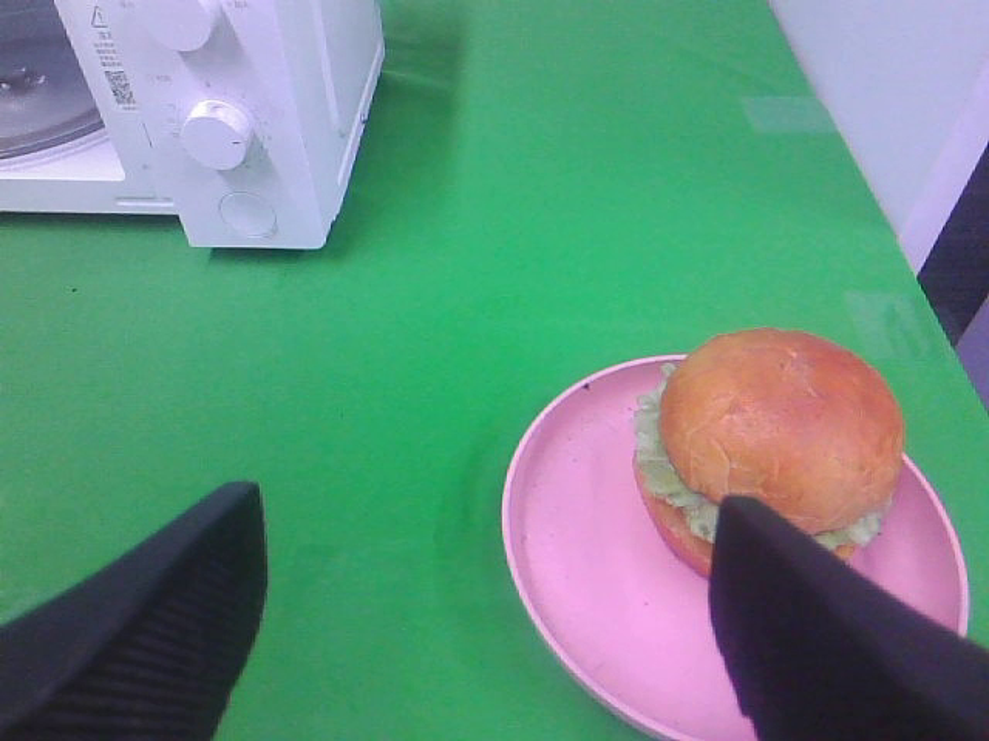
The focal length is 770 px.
From where the picture was taken, the burger is about 11.3 in away.
The axial distance from the jaws to the pink plate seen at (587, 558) is 8.1 in.
For the fingers to line up with the burger, the hand should shift 4.2 in to the right.
The sideways correction needed to align the end effector with the pink plate is 1.9 in to the right.
Seen from the wrist camera, the pink plate sits off the gripper axis vertically, at 6.1 in down.
